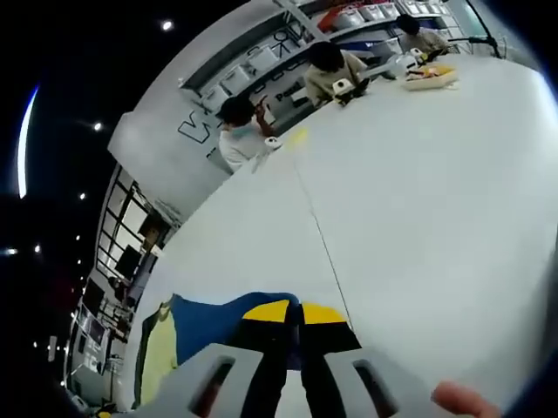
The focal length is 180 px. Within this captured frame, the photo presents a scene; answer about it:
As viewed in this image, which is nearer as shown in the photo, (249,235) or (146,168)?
(249,235)

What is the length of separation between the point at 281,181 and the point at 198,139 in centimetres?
248.0

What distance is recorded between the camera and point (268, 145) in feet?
2.244

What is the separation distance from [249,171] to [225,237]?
15.19 inches

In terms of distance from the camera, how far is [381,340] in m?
0.106

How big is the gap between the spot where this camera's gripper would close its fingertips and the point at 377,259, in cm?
8.0

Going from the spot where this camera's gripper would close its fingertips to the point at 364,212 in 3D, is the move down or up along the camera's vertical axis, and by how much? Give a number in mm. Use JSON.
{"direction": "up", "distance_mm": 61}

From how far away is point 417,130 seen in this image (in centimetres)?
23.3

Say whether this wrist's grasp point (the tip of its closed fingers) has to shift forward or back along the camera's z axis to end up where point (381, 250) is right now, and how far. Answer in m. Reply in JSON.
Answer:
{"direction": "forward", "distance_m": 0.035}

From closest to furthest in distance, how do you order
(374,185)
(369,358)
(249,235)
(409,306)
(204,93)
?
(369,358) → (409,306) → (374,185) → (249,235) → (204,93)

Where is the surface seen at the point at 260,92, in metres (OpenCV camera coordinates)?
(-0.397, -1.662, 2.009)

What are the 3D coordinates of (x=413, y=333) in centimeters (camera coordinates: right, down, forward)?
(9.2, 8.6, 9.3)

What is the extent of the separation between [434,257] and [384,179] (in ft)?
0.433

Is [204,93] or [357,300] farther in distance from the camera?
[204,93]

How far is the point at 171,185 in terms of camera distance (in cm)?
239.7

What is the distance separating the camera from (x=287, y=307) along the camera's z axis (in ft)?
0.320

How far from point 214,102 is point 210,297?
2.007 m

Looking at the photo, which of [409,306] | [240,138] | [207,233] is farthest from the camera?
[240,138]

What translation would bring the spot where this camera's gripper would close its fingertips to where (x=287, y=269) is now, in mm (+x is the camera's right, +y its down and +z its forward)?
(-15, 11, 103)

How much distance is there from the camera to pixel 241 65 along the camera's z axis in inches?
54.50

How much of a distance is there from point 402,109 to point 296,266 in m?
0.403

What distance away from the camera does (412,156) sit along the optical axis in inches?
8.17

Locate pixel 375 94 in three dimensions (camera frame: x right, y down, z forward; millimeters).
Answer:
(293, -425, 478)

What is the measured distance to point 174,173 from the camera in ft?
7.729

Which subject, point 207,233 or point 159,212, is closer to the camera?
point 207,233

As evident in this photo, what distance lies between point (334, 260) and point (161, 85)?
3.101 m

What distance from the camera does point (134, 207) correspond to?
3053 millimetres
